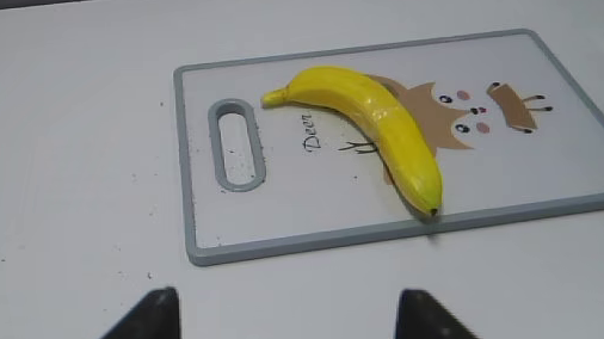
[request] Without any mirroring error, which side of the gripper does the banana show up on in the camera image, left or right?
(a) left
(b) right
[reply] b
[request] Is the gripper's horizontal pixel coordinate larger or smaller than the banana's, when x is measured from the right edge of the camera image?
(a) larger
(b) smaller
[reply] a
